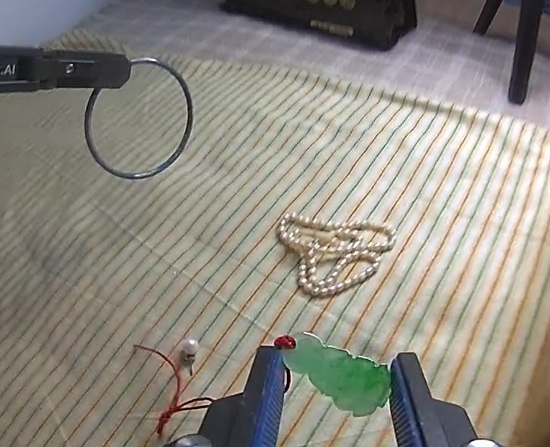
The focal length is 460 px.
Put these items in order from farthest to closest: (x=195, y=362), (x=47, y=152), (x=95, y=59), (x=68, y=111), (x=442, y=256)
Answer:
(x=68, y=111) → (x=47, y=152) → (x=442, y=256) → (x=195, y=362) → (x=95, y=59)

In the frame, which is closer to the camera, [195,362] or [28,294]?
[195,362]

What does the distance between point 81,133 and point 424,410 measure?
36.4 centimetres

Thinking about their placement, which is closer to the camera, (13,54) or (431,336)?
(13,54)

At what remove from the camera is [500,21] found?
0.44m

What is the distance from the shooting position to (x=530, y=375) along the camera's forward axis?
0.624ft

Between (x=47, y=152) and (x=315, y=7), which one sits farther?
(x=315, y=7)

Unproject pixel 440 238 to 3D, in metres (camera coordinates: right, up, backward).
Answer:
(0.095, -0.008, -0.255)

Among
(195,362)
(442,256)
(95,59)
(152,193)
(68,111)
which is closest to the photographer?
(95,59)

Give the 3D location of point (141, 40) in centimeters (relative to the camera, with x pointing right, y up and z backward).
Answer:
(-15.4, 20.5, -47.8)

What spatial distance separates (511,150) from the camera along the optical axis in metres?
0.29

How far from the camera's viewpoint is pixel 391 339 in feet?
0.72

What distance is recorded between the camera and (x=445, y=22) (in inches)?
17.52

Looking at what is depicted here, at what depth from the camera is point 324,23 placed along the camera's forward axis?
42.6 cm

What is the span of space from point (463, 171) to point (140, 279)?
0.711 feet

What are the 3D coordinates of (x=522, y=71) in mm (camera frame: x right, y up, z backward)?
(208, 133, -341)

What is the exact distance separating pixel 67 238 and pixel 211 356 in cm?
14.0

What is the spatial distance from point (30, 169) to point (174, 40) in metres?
0.21

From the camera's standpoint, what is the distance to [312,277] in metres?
0.24

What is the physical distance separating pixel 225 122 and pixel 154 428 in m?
0.23

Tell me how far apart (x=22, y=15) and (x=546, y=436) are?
65.0cm

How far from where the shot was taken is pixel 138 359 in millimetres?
230

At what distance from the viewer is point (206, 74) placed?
407 millimetres
